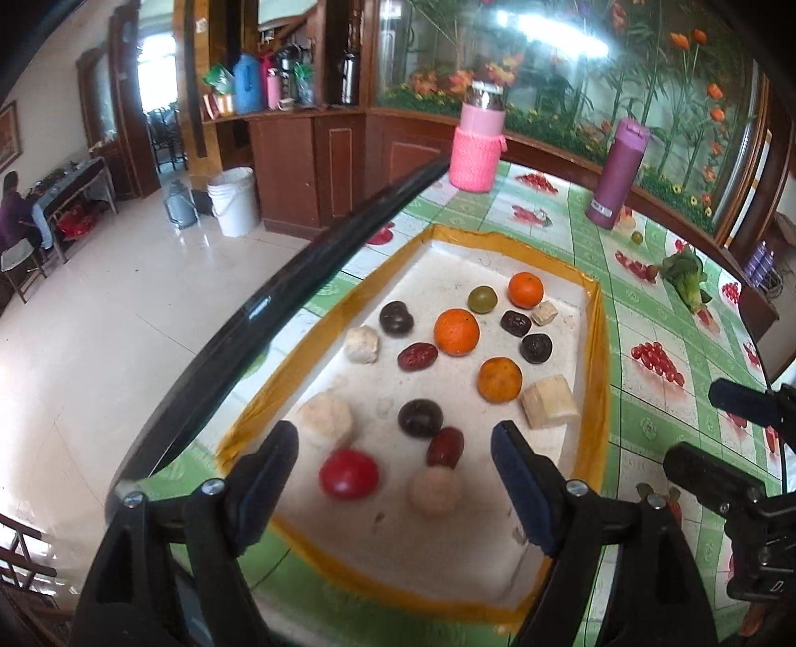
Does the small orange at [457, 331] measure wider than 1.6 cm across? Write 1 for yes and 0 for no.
1

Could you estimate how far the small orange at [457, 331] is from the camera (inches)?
8.4 in.

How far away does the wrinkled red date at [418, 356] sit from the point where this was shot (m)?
0.211 m.

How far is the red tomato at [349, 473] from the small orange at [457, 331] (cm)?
12.1 cm.

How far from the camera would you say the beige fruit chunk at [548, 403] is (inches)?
6.7 in.

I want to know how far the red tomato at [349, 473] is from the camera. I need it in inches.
5.7 in.

